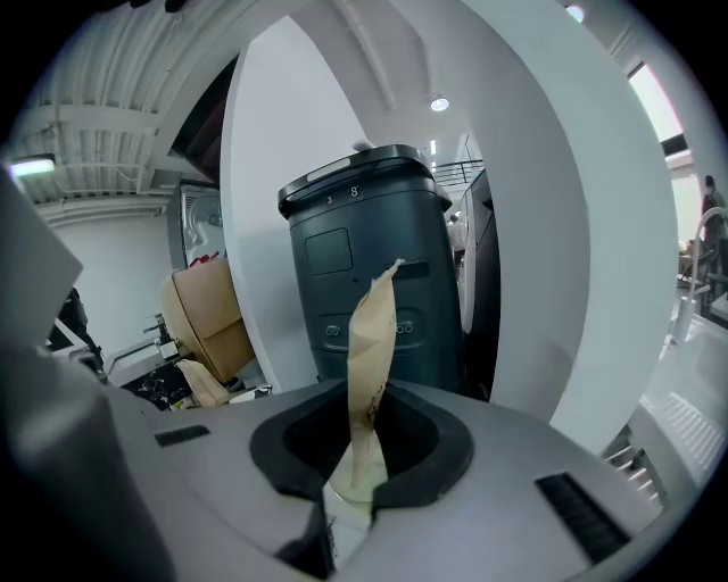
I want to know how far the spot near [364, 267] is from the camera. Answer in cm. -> 47.0 cm.
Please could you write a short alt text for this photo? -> Gripper holding a crumpled tan item before a dark wheeled-bin-like container
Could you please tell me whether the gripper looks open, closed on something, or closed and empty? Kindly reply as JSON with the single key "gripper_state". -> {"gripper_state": "closed on something"}
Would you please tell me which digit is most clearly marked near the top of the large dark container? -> 8
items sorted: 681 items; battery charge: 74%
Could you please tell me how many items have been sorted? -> 681 items
